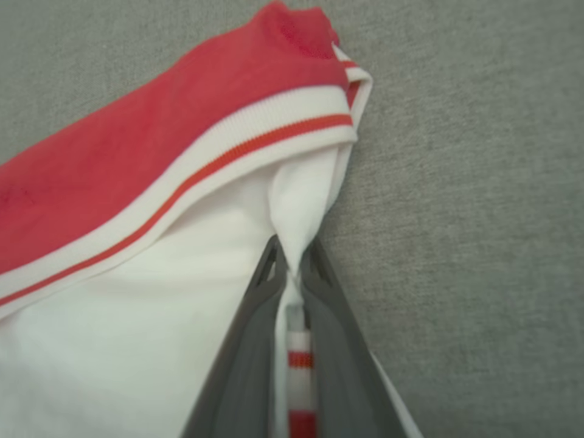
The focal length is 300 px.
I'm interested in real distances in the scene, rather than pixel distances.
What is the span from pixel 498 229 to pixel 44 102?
8.40 inches

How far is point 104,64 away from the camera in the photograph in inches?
5.67

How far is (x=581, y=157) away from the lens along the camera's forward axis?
8.3cm

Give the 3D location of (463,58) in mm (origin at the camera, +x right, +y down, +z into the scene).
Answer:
(55, -52, 96)

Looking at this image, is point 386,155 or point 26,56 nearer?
point 386,155

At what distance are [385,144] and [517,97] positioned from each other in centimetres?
4.0

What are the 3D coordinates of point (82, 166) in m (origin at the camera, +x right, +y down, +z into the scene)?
(-0.090, -0.022, 0.124)

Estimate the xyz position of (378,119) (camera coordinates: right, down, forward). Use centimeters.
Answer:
(2.8, -3.3, 10.0)

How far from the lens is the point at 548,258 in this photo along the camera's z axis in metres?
0.081

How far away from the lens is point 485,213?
87 millimetres

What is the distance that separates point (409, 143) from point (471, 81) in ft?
0.089

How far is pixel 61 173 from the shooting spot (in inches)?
4.96

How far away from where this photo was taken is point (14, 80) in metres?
0.168

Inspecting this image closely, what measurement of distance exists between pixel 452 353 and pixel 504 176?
0.052 metres

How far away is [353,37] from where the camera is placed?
0.108m

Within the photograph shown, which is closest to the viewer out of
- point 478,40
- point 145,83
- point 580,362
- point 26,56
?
point 580,362

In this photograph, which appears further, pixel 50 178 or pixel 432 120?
pixel 50 178

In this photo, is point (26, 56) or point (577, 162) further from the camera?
point (26, 56)

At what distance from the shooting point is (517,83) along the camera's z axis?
0.298 ft

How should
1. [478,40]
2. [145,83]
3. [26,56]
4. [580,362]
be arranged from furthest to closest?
[26,56] > [145,83] > [478,40] > [580,362]

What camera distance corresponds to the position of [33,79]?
0.162 metres

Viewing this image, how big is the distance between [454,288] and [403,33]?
0.086m

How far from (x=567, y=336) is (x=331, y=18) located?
0.125 meters
